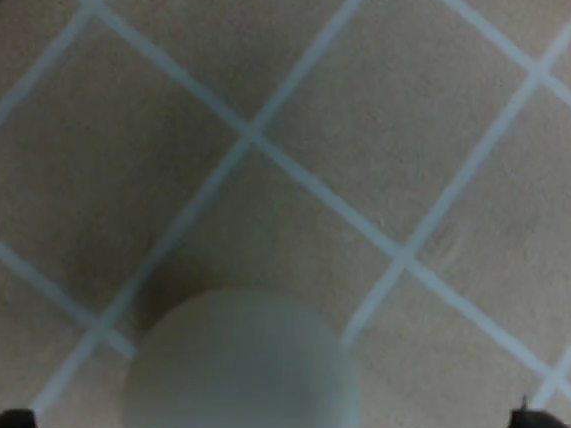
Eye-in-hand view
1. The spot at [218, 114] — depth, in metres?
It's about 0.178 metres away.
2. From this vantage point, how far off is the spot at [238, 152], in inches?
It's roughly 7.0 inches from the lens.
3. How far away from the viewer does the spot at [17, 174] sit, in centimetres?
The camera is 16.9 centimetres from the spot at [17, 174].
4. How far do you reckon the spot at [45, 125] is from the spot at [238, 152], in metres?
That's roughly 0.037 metres.
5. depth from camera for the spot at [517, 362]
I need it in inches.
That's 7.2 inches.
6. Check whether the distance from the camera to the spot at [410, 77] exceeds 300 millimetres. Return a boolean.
False
